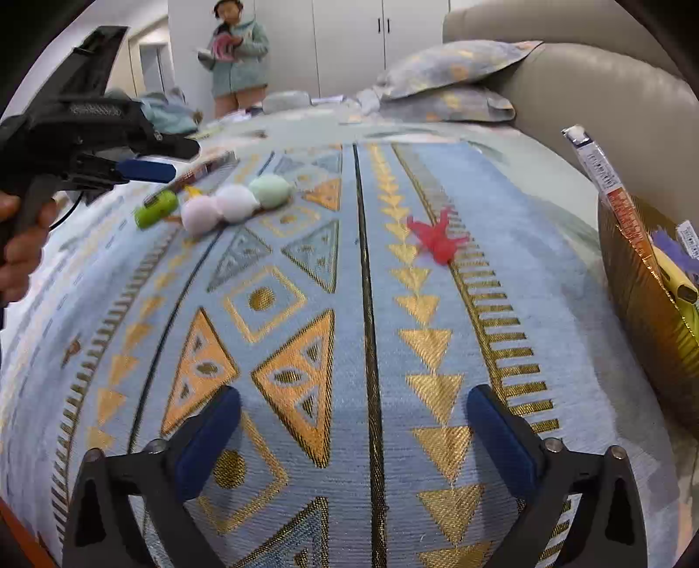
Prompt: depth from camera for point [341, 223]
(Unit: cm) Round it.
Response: approx. 21 centimetres

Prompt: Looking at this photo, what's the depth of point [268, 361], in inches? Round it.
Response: approx. 5 inches

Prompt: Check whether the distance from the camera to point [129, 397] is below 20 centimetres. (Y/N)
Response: Y

